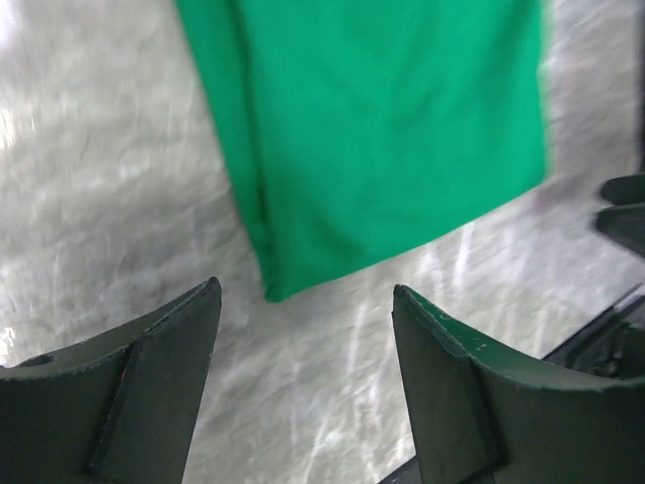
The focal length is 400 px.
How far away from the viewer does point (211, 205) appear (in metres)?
0.168

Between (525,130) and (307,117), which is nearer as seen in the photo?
(307,117)

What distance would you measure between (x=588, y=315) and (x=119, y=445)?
441mm

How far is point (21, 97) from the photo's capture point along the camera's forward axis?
128mm

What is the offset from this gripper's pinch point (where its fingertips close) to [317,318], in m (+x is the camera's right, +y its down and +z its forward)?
(0.004, 0.020, 0.056)

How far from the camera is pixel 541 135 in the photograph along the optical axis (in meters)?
0.274

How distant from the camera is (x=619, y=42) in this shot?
37.2 centimetres

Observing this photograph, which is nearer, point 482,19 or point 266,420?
point 266,420

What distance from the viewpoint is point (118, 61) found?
0.143 m

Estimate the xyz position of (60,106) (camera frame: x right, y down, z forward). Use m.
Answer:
(-0.090, -0.048, 0.135)

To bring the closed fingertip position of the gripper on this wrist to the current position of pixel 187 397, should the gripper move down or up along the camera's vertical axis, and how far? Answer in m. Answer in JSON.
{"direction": "down", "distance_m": 0.028}

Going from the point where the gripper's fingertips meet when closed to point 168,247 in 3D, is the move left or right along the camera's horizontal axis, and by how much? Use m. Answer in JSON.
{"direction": "left", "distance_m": 0.056}

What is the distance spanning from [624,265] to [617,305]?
0.146 feet

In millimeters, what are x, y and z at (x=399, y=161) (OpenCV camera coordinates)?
(43, -46, 217)

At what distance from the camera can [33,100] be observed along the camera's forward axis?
5.13 inches

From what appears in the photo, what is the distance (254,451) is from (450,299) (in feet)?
0.508

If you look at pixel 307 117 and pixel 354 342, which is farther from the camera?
pixel 354 342

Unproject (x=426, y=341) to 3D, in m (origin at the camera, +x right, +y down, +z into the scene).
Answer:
(0.027, 0.025, 0.102)

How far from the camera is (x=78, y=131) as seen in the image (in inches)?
5.44

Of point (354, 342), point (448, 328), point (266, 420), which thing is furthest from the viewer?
point (354, 342)

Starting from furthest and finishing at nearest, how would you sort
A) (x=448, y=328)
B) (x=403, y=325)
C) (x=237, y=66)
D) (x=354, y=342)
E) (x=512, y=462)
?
(x=354, y=342)
(x=237, y=66)
(x=403, y=325)
(x=448, y=328)
(x=512, y=462)

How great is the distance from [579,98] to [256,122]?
31.6 cm

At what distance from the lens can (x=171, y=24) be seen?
5.98 inches

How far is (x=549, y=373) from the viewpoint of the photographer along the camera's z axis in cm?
6.8

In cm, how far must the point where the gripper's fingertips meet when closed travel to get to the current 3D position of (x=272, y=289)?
3.4

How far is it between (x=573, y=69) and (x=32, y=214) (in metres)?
0.394

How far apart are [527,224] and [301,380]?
0.222 m
